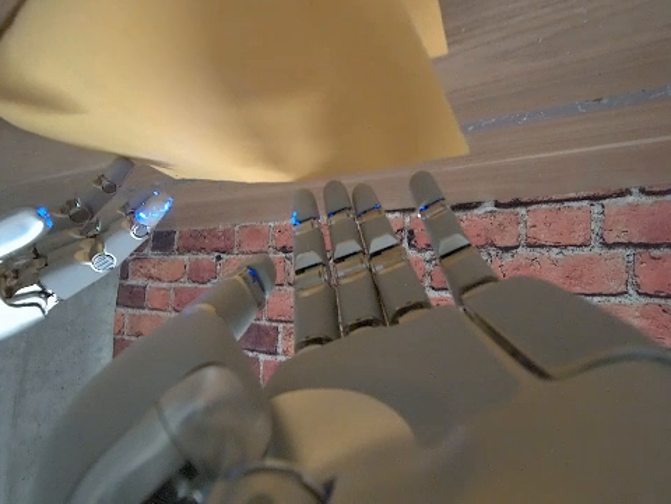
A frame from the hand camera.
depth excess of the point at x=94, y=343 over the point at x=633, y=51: 63 cm
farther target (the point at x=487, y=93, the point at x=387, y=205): the point at x=387, y=205
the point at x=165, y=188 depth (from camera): 49 cm
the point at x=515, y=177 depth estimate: 44 cm
